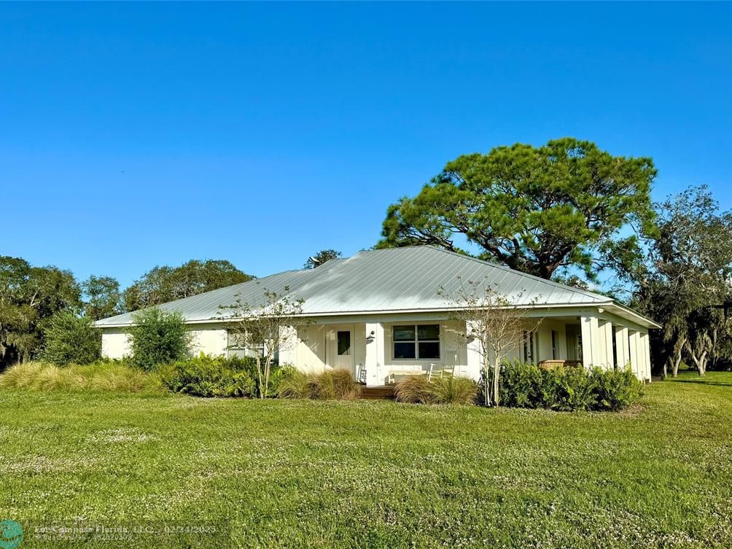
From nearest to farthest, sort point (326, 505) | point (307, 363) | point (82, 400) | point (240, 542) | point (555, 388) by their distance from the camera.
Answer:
point (240, 542) → point (326, 505) → point (555, 388) → point (82, 400) → point (307, 363)

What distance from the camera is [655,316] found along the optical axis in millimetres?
27305

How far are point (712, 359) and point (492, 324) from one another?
27751 millimetres

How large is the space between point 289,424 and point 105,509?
5.10 metres

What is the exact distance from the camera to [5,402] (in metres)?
14.8

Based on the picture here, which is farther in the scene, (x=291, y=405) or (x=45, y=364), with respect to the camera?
(x=45, y=364)

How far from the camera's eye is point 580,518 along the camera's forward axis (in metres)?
4.73

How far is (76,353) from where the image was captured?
21.8m

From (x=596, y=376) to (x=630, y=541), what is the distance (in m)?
8.49

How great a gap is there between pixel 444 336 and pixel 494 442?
9.67 m

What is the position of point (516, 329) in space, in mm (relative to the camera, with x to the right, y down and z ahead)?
(3799, 1381, 13670)

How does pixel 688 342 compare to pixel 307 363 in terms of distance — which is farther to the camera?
pixel 688 342

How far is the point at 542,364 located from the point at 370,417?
753 cm

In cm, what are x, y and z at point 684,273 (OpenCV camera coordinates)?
(1569, -3, 2668)

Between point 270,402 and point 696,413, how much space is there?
979 centimetres

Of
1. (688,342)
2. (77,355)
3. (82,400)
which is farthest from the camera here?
(688,342)

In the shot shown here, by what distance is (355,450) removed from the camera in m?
7.64

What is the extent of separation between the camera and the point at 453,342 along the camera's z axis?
17555 millimetres

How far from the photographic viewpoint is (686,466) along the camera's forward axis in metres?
6.57

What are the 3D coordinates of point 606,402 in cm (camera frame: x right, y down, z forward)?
(530, 282, 1190)

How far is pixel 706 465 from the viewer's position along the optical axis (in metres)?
6.64

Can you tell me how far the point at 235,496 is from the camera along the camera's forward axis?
18.1 feet

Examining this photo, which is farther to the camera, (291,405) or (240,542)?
(291,405)
